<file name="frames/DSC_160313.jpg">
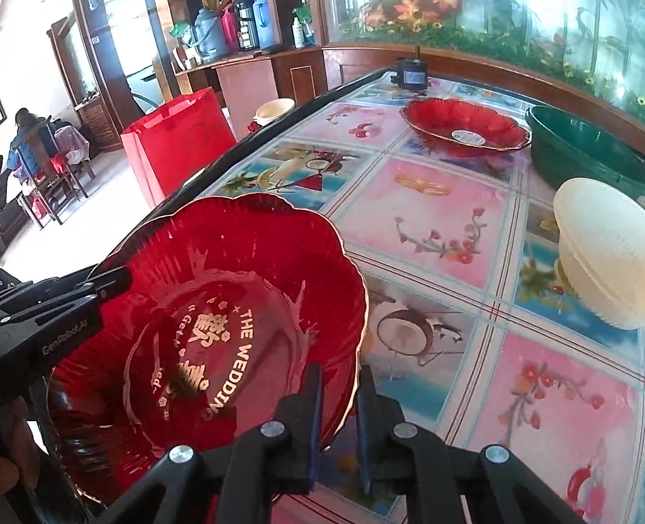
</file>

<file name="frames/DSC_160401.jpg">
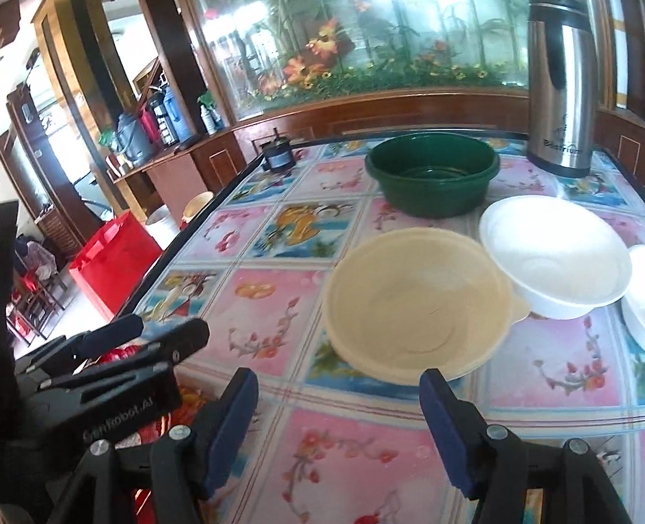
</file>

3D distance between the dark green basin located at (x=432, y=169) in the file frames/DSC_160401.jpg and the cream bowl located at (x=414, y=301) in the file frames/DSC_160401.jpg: 26.2 cm
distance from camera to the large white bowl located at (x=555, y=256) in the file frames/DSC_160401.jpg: 24.3 cm
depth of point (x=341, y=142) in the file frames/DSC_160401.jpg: 62.2 cm
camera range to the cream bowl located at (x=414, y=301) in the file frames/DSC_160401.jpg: 26.1 cm
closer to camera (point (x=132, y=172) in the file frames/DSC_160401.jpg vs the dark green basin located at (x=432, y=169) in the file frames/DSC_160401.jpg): the dark green basin located at (x=432, y=169) in the file frames/DSC_160401.jpg
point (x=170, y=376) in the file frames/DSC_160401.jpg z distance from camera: 10.2 cm
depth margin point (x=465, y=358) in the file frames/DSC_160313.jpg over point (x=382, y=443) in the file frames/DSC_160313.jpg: 8.2 cm
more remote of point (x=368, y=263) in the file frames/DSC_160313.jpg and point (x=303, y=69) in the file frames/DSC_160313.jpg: point (x=303, y=69) in the file frames/DSC_160313.jpg
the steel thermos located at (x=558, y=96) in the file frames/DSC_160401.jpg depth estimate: 29.1 cm
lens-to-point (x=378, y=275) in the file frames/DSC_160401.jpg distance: 26.5 cm
